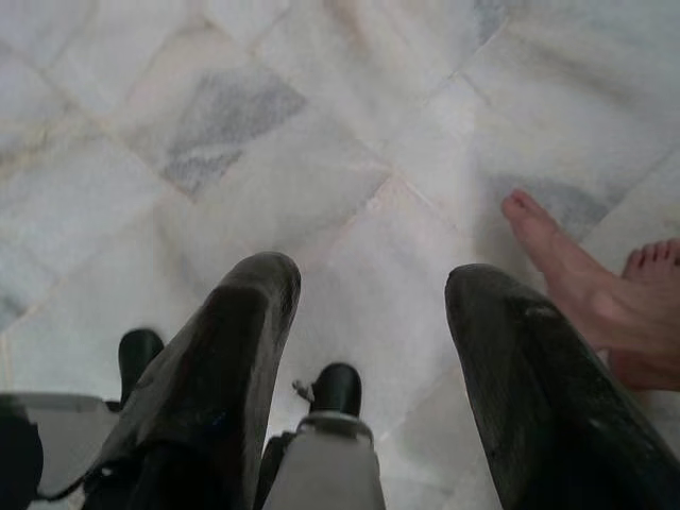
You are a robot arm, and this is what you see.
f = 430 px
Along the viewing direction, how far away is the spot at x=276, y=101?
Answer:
28.0 inches
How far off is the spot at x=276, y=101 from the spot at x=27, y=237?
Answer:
18.7 inches
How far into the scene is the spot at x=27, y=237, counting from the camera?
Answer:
27.9 inches
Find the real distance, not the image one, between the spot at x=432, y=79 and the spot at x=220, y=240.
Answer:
17.3 inches
